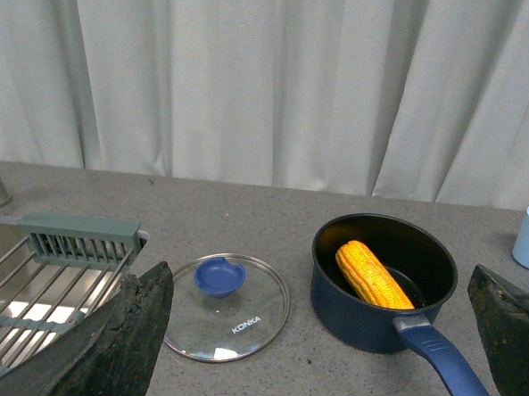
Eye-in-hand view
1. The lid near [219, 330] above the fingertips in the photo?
no
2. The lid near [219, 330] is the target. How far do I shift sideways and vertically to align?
left: 3.5 in, down: 10.6 in
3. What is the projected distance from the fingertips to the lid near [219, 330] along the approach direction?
8.5 in
